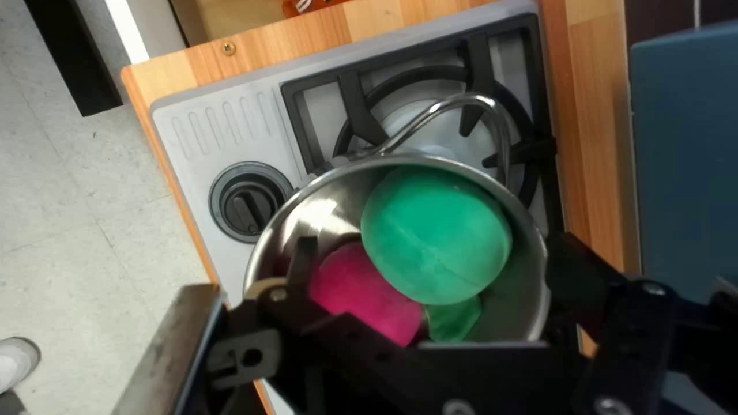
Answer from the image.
Q: Tell me the distance from the viewpoint to the point at <318, 118>.
1. 37 cm
2. 15 cm
3. 23 cm
A: 3. 23 cm
Q: Length of the straight line joining the point at <653, 385> and the point at <26, 165>?
1. 106 cm
2. 169 cm
A: 1. 106 cm
Q: Tell me if the point at <83, 89> is beyond 100 cm from the camera.
1. Yes
2. No
A: 2. No
Q: Depth of the point at <26, 165> minus depth of the point at <572, 361>?
1. 123 cm
2. 75 cm
3. 203 cm
A: 2. 75 cm
Q: Of the point at <139, 187> and the point at <539, 165>, which one is farther from the camera?
1. the point at <539, 165>
2. the point at <139, 187>
A: 2. the point at <139, 187>
Q: Measure the straight-line distance from the point at <572, 361> to the point at <139, 187>.
1. 91 cm
2. 184 cm
A: 1. 91 cm
Q: Find the depth of the point at <653, 385>.
1. 28 cm
2. 53 cm
3. 14 cm
4. 7 cm
A: 4. 7 cm
Q: The point at <318, 118> from the point at <83, 89>, distance?
1. 45 cm
2. 71 cm
A: 2. 71 cm
